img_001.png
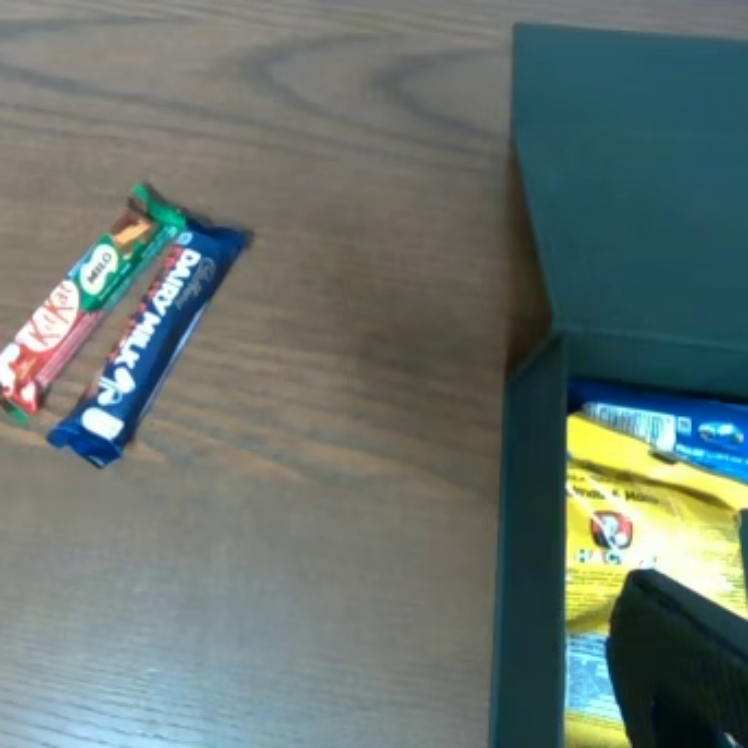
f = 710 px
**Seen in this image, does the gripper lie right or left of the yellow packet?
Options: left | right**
left

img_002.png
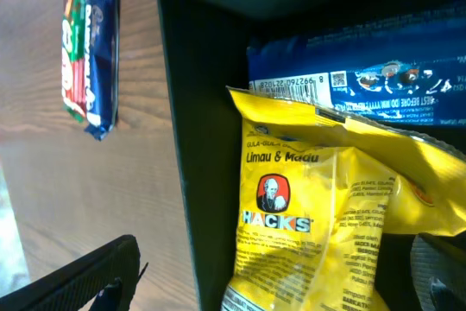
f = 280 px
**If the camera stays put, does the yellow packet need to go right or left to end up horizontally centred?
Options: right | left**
left

